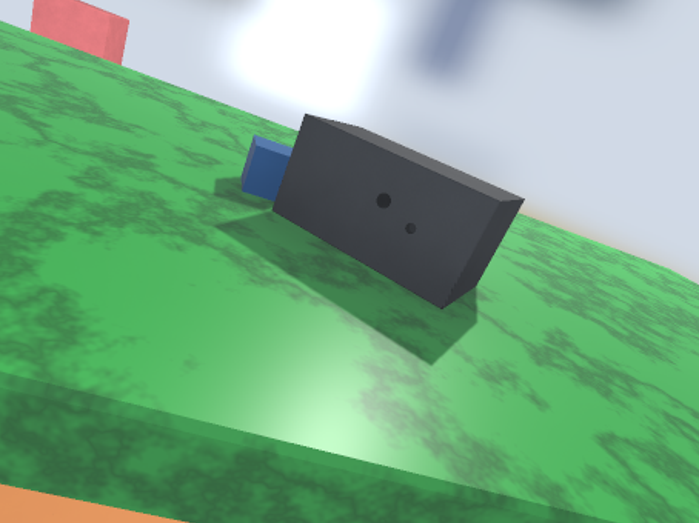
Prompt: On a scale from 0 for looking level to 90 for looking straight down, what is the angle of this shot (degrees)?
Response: 19

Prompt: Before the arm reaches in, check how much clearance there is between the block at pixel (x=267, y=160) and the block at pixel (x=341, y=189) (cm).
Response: 0.6

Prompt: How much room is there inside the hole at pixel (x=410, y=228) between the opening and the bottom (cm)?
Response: 0.5

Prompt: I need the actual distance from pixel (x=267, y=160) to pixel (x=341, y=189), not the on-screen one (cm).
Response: 5.3

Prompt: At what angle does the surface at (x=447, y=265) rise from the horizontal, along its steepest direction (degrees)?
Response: 90

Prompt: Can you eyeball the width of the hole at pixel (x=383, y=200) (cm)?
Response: 0.7

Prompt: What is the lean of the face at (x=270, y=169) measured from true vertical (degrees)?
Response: 0

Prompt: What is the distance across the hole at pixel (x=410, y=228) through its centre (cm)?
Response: 0.5

